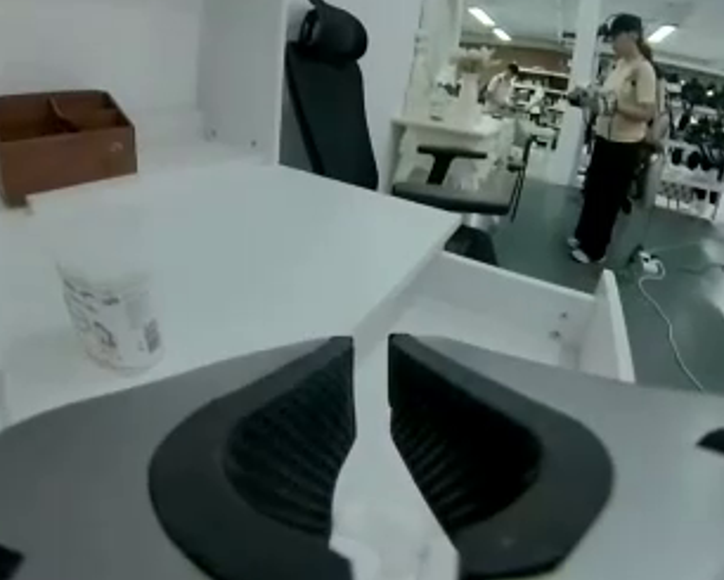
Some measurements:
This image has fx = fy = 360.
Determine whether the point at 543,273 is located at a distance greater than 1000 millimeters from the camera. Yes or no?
yes
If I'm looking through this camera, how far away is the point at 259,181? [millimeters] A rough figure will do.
536
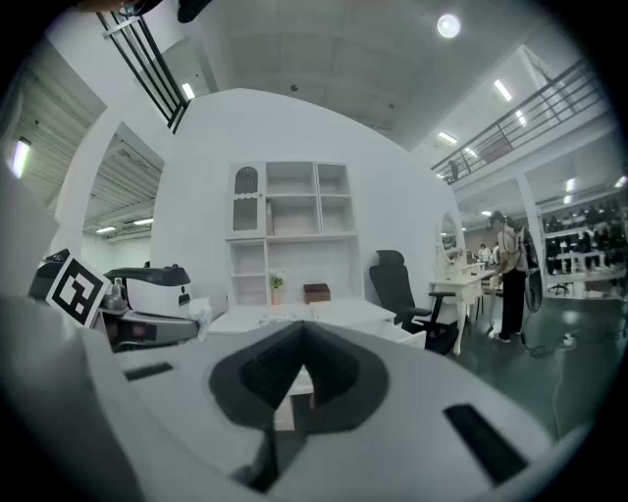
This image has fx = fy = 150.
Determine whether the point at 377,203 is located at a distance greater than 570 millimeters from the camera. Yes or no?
yes
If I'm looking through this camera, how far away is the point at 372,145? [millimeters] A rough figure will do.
1526
